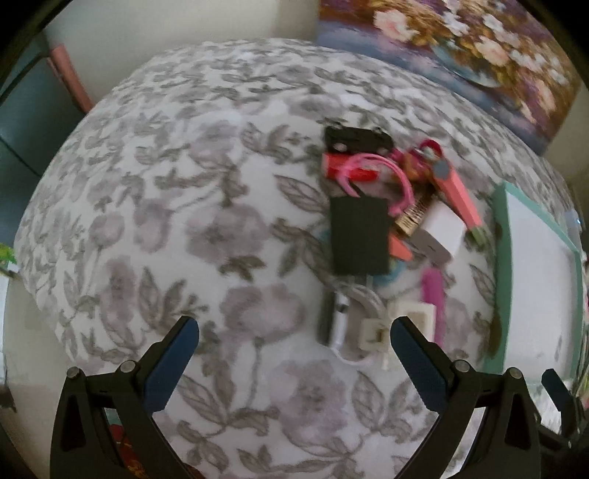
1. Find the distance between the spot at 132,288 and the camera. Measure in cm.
17.4 cm.
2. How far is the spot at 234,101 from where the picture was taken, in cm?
25.3 cm.
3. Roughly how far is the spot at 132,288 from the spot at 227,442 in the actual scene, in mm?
162 mm.
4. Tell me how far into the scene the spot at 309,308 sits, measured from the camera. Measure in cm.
16.9 cm.
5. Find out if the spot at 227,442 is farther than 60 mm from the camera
Yep.
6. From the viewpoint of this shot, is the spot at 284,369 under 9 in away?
Yep.
